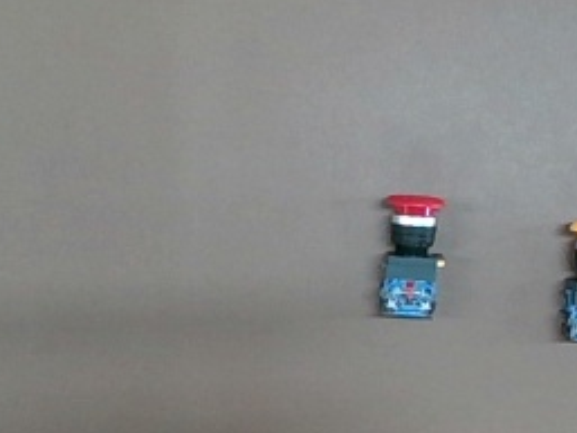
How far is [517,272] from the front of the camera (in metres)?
0.568

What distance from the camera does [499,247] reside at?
56.9cm

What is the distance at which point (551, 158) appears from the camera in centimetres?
56.6

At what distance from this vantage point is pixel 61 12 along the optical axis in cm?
59.1

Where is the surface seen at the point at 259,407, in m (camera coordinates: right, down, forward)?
(-0.020, 0.130, 0.583)

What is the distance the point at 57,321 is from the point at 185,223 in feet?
0.361

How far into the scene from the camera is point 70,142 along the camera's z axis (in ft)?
1.943

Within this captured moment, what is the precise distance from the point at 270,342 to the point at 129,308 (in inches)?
3.82

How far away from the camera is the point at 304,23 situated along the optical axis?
578mm

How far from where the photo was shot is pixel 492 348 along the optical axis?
1.869 ft

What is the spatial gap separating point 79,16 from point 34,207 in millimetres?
126

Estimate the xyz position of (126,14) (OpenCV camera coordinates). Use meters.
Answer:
(-0.102, -0.126, 0.588)

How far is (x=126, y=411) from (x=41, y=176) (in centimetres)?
16.6

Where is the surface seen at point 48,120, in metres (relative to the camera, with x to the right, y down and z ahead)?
(-0.155, -0.060, 0.593)

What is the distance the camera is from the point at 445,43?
57.1cm

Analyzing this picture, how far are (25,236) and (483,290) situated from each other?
306mm

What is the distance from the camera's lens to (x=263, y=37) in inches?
22.86

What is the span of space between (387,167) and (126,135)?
0.171 metres
